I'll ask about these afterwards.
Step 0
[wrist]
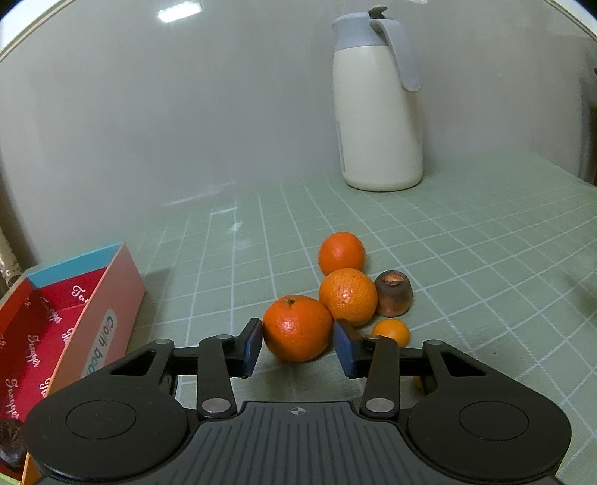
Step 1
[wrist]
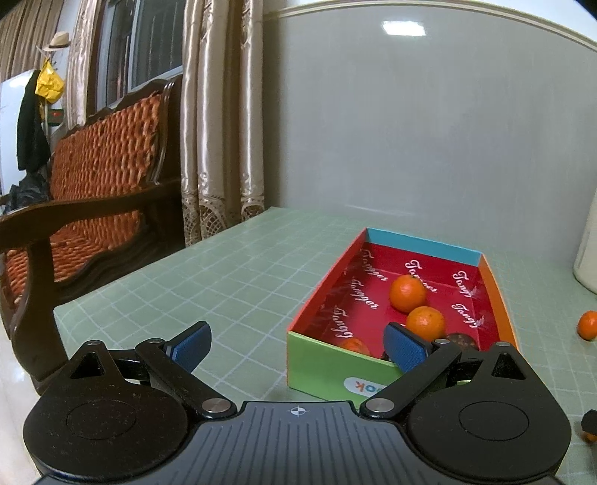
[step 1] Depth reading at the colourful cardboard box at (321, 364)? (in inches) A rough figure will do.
Roughly 7 inches.
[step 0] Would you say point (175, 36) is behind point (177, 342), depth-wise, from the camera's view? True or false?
True.
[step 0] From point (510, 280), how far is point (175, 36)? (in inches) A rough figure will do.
Around 22 inches, point to point.
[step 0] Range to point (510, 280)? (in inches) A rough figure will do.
Depth: 7 inches.
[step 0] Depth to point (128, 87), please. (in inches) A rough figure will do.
Approximately 14 inches.
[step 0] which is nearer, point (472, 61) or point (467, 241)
Point (467, 241) is closest.
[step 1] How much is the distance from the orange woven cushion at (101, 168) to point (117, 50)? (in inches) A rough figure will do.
Looks like 45 inches.
